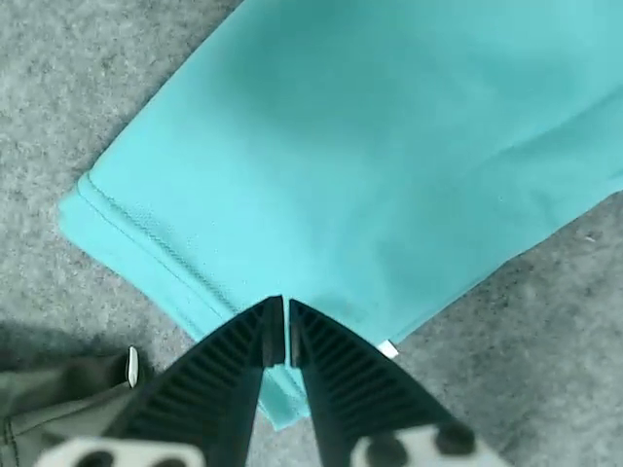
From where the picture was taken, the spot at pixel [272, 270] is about 200 millimeters away.
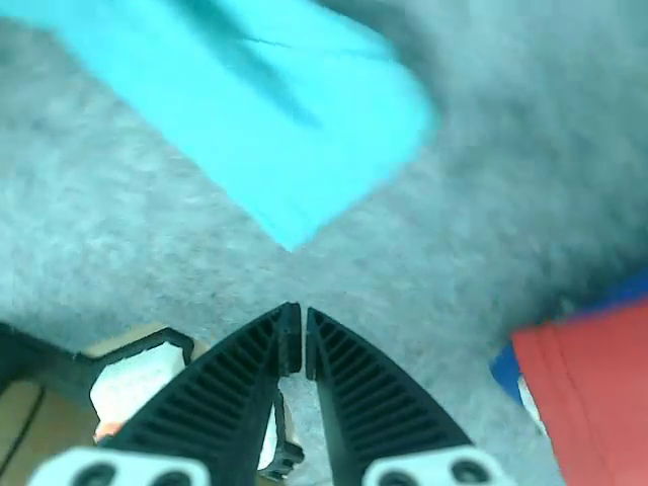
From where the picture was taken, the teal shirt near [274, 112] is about 171 millimeters away.
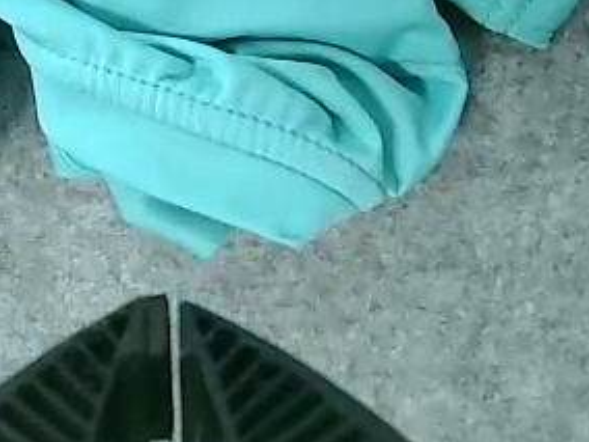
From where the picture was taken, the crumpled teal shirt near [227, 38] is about 216 millimeters away.
